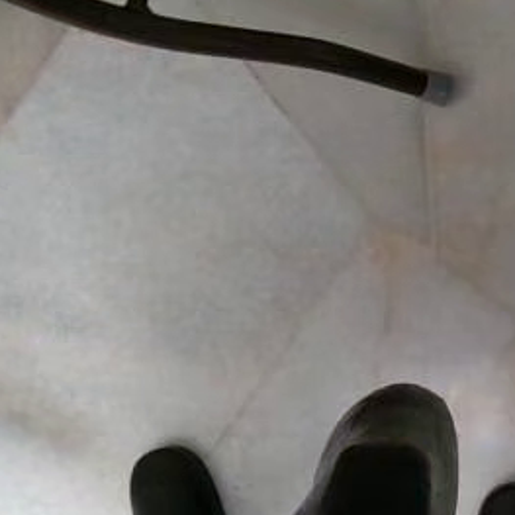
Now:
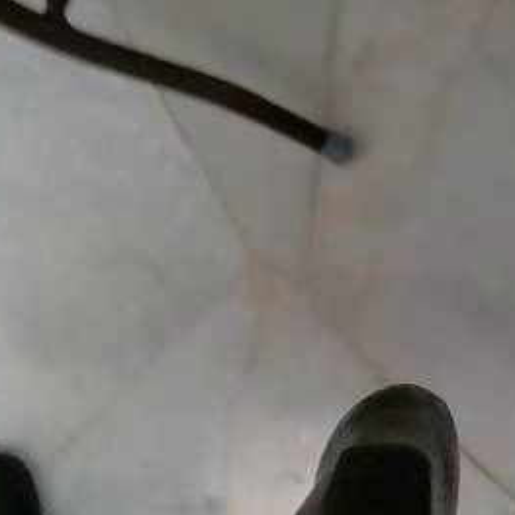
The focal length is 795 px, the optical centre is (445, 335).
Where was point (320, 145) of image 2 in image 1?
[420, 89]
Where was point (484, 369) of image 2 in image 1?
out of view
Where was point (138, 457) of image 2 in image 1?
[294, 436]
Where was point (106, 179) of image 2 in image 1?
[214, 165]
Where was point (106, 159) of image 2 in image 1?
[210, 145]
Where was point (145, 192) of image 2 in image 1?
[254, 172]
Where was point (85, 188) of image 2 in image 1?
[195, 178]
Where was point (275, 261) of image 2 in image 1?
[393, 219]
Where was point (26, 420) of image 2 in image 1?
[183, 415]
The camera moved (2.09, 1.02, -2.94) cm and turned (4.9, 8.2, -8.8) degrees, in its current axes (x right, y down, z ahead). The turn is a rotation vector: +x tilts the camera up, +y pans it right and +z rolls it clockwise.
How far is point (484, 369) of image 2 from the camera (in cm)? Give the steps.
In image 1: out of view, so can't triangulate
Depth by eye ~ 67.4 cm
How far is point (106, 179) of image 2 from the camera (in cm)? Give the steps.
In image 1: (214, 165)
Lens distortion: small
Corrected for the turn = (214, 165) rotated by (-4.9, -8.2, 8.8) degrees = (115, 185)
Disparity in x = 115 - 106 = 9 px, too small to triangulate
Depth by eye ~ 67.5 cm
